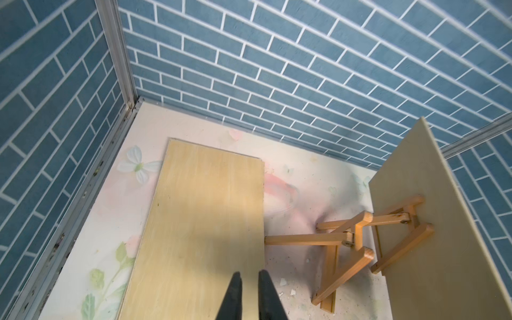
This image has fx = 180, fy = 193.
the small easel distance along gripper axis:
19.4 centimeters.
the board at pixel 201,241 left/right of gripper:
Left.
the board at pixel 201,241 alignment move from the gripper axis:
Left by 12.0 centimeters; down by 25.8 centimeters.
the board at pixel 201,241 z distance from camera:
44.5 centimeters.
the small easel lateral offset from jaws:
Right by 18.5 centimeters.
